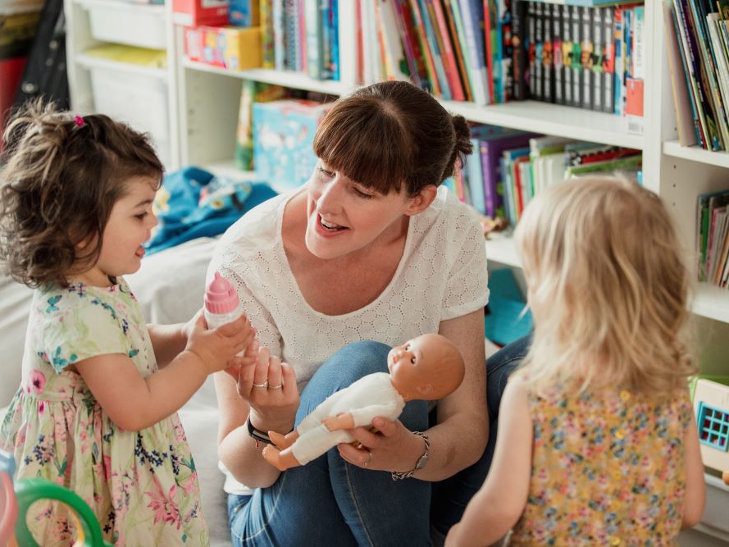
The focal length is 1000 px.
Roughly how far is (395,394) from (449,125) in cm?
48

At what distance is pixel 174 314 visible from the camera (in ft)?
6.93

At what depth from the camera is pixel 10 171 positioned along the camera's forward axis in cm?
124

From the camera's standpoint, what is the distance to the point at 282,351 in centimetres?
161

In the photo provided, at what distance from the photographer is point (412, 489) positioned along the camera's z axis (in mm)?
1489

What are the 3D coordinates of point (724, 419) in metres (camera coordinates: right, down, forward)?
(0.67, 0.27, 1.87)

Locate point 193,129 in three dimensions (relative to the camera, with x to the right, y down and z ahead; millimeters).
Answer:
(-511, -428, 2999)

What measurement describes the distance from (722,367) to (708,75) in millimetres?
670

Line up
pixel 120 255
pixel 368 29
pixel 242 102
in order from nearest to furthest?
1. pixel 120 255
2. pixel 368 29
3. pixel 242 102

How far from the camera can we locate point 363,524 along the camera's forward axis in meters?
1.43

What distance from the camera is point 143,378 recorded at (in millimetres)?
1257

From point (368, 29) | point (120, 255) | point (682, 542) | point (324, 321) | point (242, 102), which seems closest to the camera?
point (120, 255)

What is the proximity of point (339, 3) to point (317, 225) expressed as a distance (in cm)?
116

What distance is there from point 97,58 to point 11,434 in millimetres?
2110

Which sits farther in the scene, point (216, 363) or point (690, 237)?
point (690, 237)

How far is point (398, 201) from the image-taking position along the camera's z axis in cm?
150

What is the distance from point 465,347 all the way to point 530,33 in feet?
3.26

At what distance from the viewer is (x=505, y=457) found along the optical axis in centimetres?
107

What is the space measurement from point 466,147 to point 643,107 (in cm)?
53

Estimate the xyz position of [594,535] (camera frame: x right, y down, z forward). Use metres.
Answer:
(0.25, 0.29, 1.09)

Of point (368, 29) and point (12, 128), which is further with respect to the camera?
point (368, 29)

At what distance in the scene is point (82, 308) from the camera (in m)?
1.24
